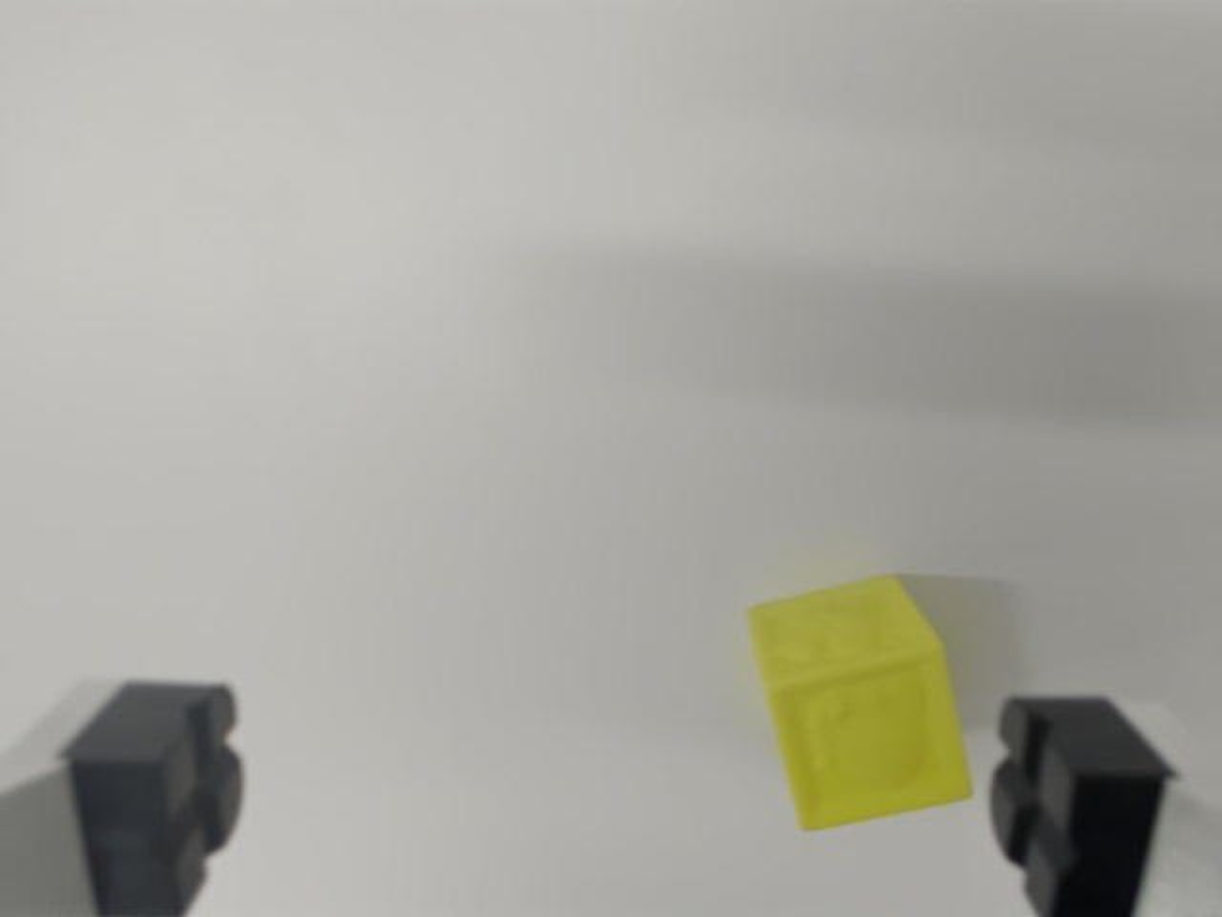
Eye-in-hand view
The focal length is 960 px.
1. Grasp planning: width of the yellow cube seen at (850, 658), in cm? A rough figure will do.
about 5 centimeters
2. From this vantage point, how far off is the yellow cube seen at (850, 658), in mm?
about 295 millimeters
